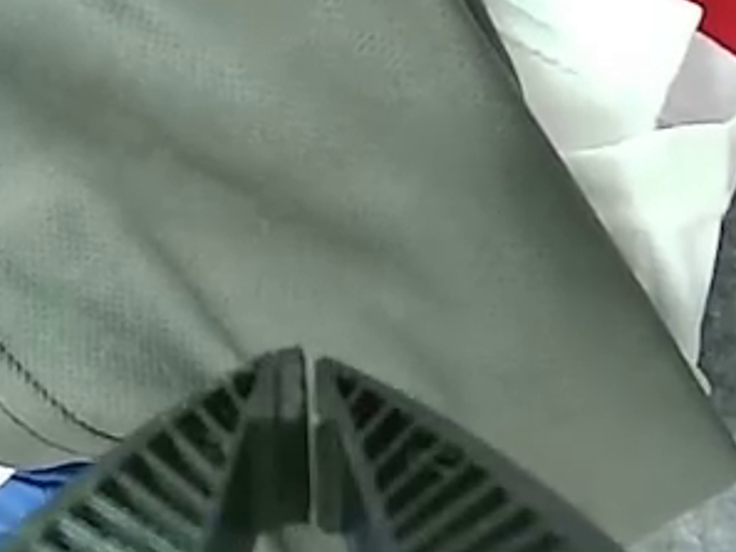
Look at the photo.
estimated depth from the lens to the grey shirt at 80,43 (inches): 7.2
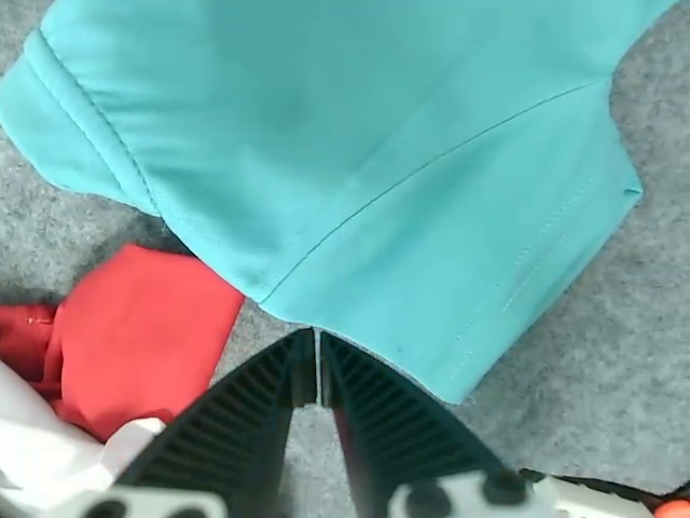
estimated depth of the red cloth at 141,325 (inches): 7.3
